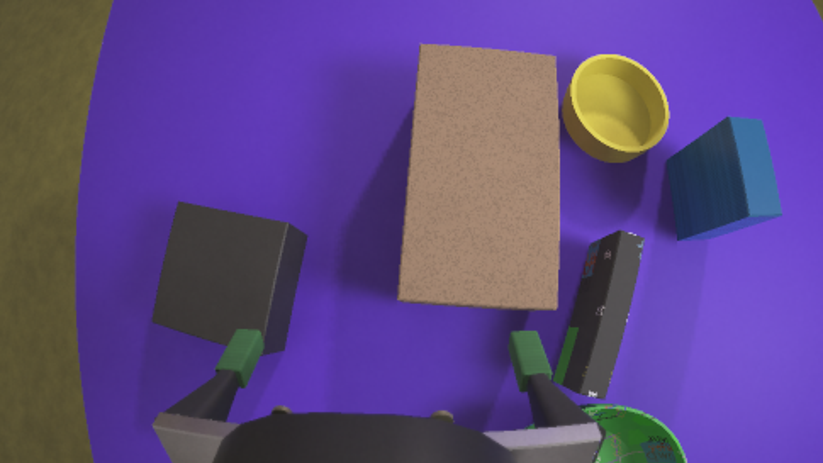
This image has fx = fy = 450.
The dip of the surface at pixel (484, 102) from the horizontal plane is 0 degrees.
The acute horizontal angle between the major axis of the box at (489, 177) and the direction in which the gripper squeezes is 85 degrees.
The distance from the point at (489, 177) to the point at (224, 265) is 0.135 m.
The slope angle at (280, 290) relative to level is 89 degrees.
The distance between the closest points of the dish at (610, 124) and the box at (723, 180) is 0.015 m.
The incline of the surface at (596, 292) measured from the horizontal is 90 degrees.
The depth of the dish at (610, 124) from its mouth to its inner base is 0.019 m.
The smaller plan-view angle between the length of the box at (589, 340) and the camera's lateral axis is 72 degrees.
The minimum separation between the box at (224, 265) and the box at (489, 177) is 0.057 m.
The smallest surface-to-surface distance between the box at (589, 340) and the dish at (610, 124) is 0.051 m.
